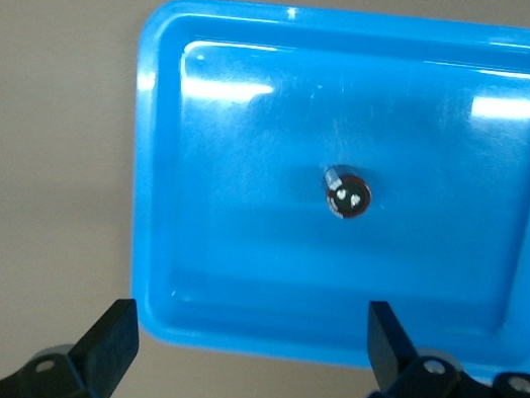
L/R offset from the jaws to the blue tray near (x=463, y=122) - right 15.6 cm
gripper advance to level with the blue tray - 15.1 cm
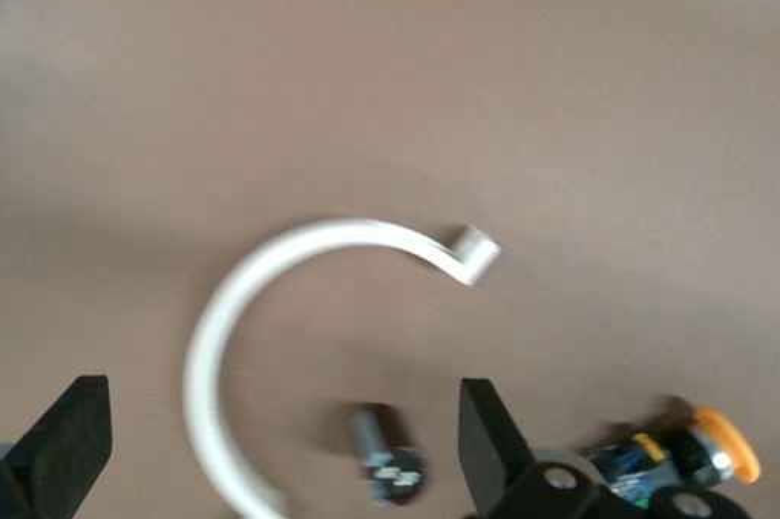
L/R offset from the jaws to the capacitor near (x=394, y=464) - right 4.3 cm
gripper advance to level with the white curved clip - 11.7 cm
